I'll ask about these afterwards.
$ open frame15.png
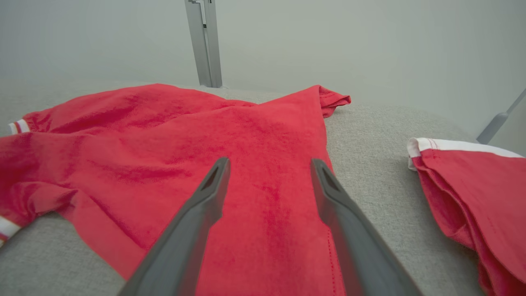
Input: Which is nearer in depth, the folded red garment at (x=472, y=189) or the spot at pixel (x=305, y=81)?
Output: From the camera's viewpoint, the closer of the folded red garment at (x=472, y=189) and the spot at pixel (x=305, y=81) is the folded red garment at (x=472, y=189).
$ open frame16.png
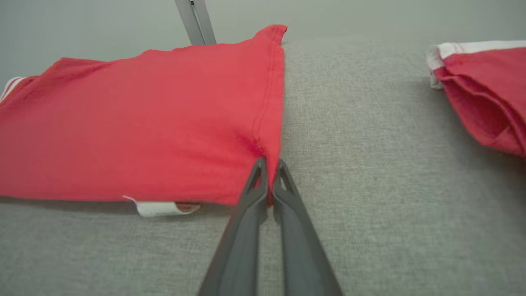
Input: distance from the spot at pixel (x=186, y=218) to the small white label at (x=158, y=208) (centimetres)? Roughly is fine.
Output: Going straight from the spot at pixel (x=186, y=218) to the small white label at (x=158, y=208) covers 2 cm.
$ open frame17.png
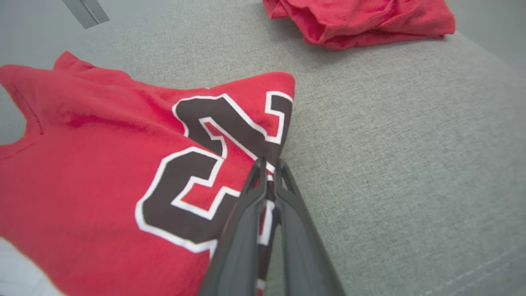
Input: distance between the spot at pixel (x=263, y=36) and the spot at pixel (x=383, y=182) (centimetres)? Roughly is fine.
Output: The distance from the spot at pixel (x=263, y=36) to the spot at pixel (x=383, y=182) is 18 cm.
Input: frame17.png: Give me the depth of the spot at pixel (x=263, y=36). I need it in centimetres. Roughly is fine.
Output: The depth of the spot at pixel (x=263, y=36) is 21 cm.
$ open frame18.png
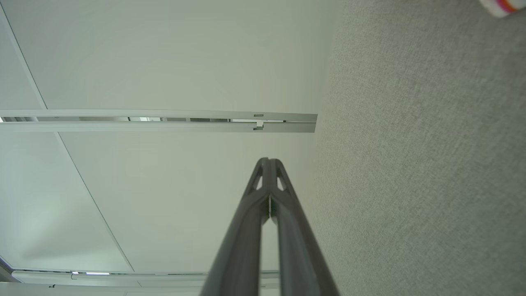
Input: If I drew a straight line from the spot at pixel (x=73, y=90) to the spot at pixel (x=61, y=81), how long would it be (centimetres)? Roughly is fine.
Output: From the spot at pixel (x=73, y=90) to the spot at pixel (x=61, y=81) it is 3 cm.
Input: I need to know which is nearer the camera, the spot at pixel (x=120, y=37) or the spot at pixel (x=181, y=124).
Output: The spot at pixel (x=120, y=37) and the spot at pixel (x=181, y=124) differ in depth, and the closer of them is the spot at pixel (x=120, y=37).
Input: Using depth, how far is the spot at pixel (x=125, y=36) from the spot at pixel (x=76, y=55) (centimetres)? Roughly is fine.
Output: The actual distance between the spot at pixel (x=125, y=36) and the spot at pixel (x=76, y=55) is close to 14 cm.
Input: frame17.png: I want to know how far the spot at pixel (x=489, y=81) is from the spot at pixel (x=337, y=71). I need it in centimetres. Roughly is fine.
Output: Straight-line distance, the spot at pixel (x=489, y=81) to the spot at pixel (x=337, y=71): 11 cm.
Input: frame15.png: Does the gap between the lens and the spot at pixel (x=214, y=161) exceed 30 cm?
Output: Nope.
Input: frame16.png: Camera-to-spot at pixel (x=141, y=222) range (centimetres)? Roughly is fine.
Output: The spot at pixel (x=141, y=222) sits 13 cm from the camera.
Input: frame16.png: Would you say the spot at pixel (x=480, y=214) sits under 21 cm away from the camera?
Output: Yep.
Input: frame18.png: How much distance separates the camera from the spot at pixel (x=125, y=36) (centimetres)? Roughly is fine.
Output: The z-distance from the camera to the spot at pixel (x=125, y=36) is 44 cm.
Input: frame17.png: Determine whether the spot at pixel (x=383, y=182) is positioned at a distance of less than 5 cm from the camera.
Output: Nope.
